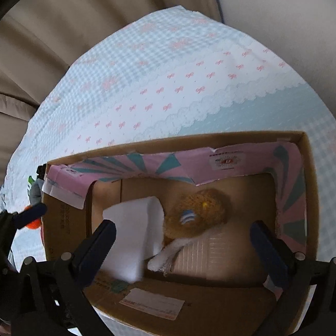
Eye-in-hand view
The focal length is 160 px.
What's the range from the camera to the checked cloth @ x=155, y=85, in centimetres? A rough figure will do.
Roughly 28 centimetres

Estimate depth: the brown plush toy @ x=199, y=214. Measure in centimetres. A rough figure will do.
Roughly 15 centimetres

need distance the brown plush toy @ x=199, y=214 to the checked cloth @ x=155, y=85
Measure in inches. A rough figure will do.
Roughly 10 inches

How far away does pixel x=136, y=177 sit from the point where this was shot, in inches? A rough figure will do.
Roughly 9 inches

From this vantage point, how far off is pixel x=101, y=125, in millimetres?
Roughly 306 millimetres

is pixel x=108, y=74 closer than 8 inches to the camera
No

